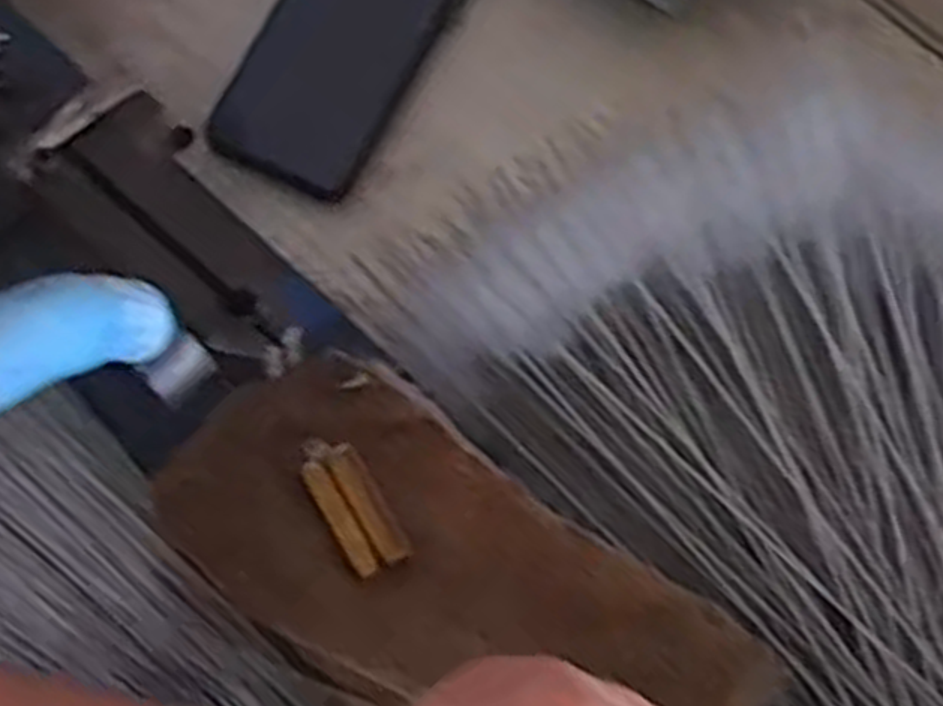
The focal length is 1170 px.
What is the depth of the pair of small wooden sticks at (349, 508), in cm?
46.3
